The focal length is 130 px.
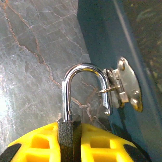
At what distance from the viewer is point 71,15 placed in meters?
0.125

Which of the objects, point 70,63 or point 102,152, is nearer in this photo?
point 102,152

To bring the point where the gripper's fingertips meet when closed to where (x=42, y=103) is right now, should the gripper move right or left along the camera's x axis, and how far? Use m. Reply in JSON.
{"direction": "left", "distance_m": 0.027}

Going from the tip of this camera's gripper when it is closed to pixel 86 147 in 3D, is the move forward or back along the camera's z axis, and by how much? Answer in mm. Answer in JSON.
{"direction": "back", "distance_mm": 31}

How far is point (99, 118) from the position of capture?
4.47 inches

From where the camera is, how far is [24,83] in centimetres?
11.2

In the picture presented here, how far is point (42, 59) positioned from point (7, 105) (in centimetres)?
5.0

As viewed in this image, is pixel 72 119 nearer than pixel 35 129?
Yes

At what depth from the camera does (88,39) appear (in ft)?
0.352

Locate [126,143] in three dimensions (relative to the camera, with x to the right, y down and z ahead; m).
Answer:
(0.022, 0.031, 0.067)

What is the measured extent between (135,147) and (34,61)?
3.85 inches

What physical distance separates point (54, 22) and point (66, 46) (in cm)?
2.7

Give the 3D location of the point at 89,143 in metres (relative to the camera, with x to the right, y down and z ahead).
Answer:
(0.004, 0.031, 0.066)

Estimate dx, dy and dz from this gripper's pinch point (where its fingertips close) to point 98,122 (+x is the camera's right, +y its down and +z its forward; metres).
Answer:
(0.021, 0.001, 0.019)

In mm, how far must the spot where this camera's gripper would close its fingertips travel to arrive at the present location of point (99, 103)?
35

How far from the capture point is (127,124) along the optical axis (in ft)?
0.228

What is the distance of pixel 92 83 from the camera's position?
0.385 ft

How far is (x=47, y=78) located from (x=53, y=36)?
3.9cm

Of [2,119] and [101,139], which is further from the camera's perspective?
[2,119]

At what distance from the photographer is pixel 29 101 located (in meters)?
0.110

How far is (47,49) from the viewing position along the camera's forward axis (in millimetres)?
118

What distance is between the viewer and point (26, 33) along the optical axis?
0.119 metres

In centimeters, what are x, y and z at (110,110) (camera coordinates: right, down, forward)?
(1.6, 1.6, 7.4)

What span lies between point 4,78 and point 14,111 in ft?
0.097

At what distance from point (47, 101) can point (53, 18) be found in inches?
3.06
